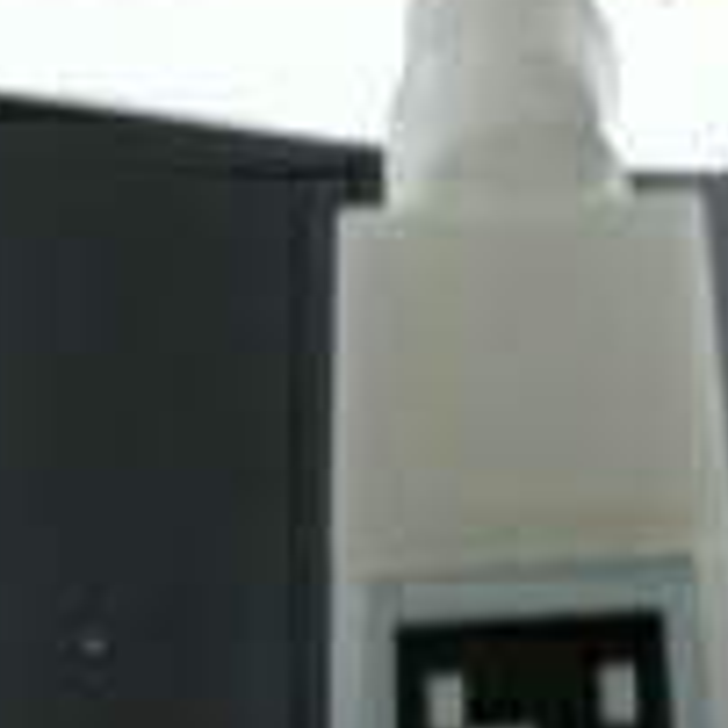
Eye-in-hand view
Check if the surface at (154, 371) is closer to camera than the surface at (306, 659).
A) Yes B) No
A
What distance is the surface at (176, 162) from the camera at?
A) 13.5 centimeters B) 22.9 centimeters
B
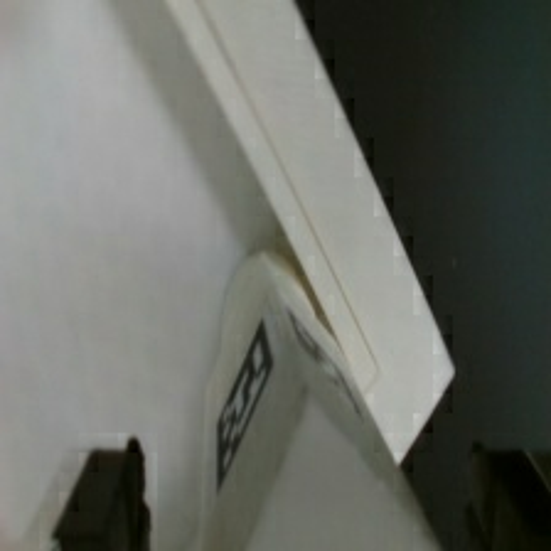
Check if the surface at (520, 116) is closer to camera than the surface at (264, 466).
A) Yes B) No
B
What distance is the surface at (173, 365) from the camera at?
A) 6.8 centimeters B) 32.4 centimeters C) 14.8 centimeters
C
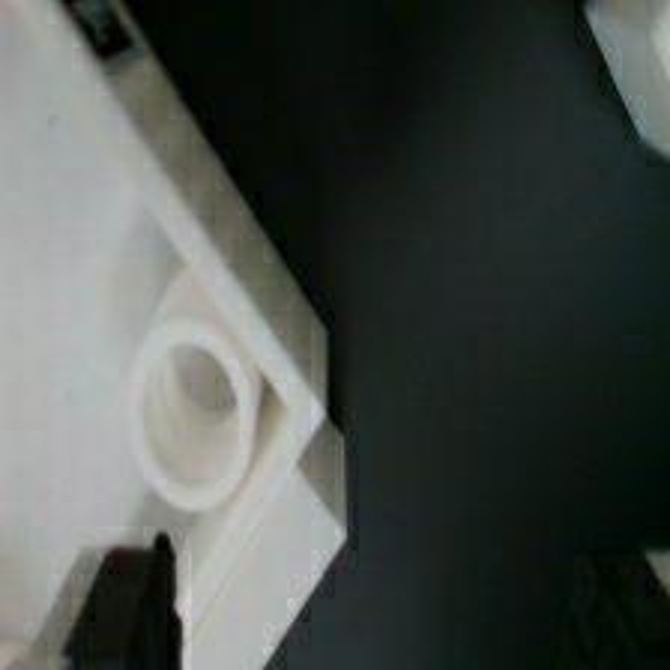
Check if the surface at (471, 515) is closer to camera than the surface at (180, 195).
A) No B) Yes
A
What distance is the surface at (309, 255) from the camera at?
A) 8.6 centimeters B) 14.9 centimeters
B
